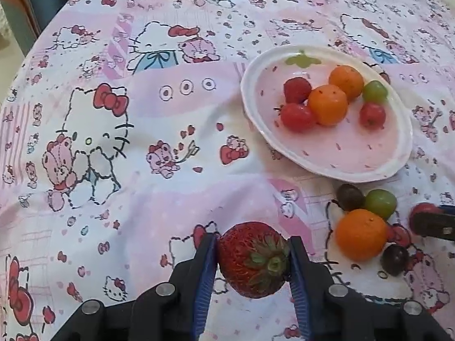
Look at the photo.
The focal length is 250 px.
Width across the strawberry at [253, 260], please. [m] ~0.030 metres
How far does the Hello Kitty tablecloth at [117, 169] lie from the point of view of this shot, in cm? ~21.1 centimetres
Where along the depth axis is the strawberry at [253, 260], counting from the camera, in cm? ~9.8 centimetres
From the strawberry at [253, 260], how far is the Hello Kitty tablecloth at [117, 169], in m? ~0.173 metres
